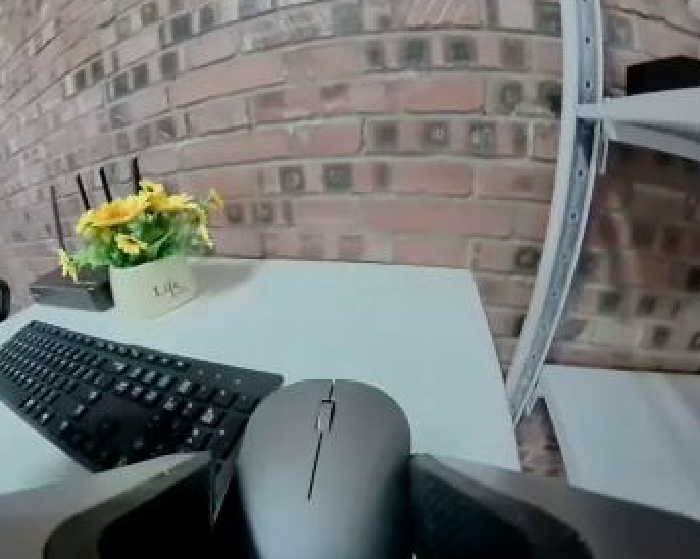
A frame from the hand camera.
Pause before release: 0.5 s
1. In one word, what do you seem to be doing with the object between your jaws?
Holding
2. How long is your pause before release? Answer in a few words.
0.5 seconds
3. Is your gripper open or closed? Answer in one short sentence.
It is partly open, with its jaws on either side of a computer mouse.
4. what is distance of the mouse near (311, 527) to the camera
Around 6.5 cm
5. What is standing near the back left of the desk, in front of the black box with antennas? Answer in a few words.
A pot of yellow flowers
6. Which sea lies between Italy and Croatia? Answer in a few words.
The Adriatic Sea
